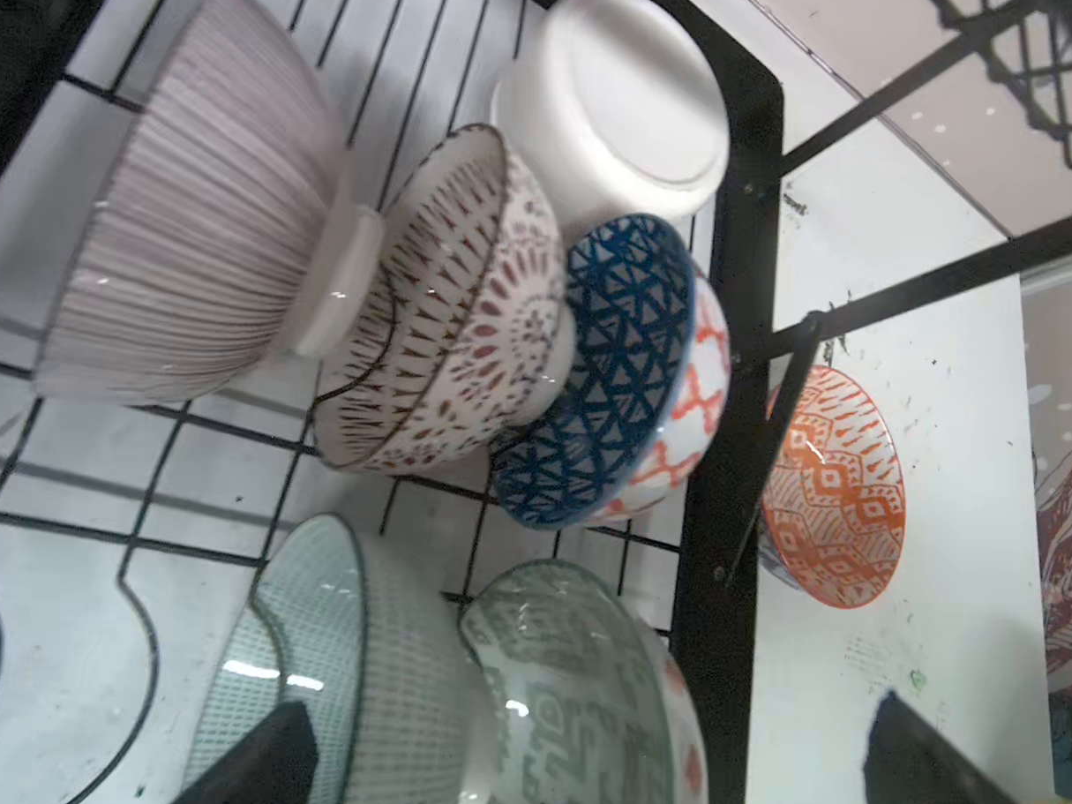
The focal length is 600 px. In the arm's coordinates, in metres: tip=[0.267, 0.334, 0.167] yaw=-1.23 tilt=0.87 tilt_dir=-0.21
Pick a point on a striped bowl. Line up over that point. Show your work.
Striped bowl: at (210, 206)
Going straight down, the gripper lands at: (455, 667)
Error right in the picture ≈ -0.062 m
Error up in the picture ≈ 0.094 m
Picture right, in the arm's axes = (cos(yaw), sin(yaw)) = (cos(-1.23), sin(-1.23)) = (0.334, -0.942)
Picture up, in the arm's axes = (-sin(yaw), cos(yaw)) = (0.942, 0.334)
Move = error right × picture right + error up × picture up = -0.062 × (0.334, -0.942) + 0.094 × (0.942, 0.334) = (0.068, 0.090) m
Goal = tip + move = (0.267, 0.334) + (0.068, 0.090) = (0.335, 0.424) m
Length of the move = √(0.068² + 0.090²) = 0.113 m
Already lined up (within 0.02 m)? 0.113 ≥ 0.02, so no
